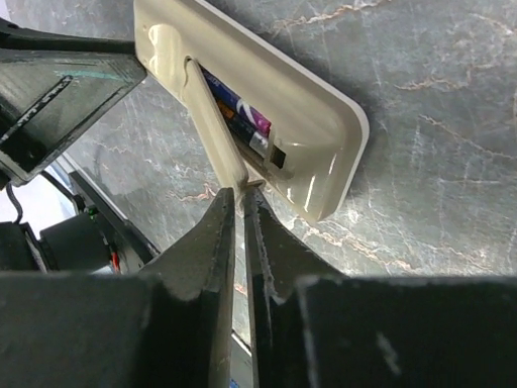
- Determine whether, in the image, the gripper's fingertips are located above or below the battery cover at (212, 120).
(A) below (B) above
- (A)
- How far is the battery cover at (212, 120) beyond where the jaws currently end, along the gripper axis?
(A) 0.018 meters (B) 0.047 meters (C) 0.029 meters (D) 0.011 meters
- (C)
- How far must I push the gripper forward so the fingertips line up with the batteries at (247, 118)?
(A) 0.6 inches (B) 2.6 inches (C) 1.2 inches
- (C)
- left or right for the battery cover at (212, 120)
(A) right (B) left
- (B)
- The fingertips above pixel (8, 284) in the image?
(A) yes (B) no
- (A)
